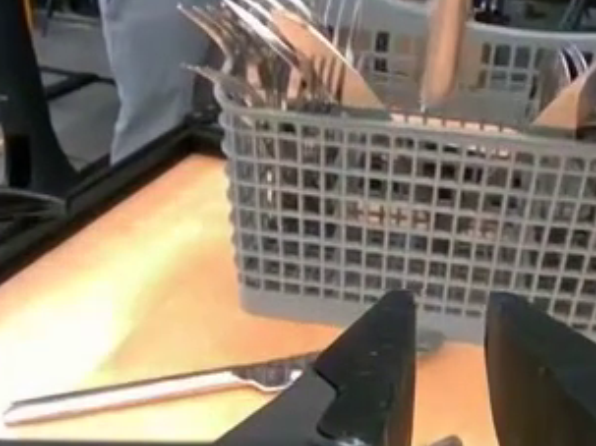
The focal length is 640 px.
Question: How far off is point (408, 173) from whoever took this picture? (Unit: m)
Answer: 0.300m.

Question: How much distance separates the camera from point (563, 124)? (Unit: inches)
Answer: 10.7in.

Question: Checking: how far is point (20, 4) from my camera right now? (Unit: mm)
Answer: 1812mm.

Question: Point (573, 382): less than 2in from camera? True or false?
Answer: False.

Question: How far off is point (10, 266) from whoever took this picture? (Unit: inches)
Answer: 16.3in.

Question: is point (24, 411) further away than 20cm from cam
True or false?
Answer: True.

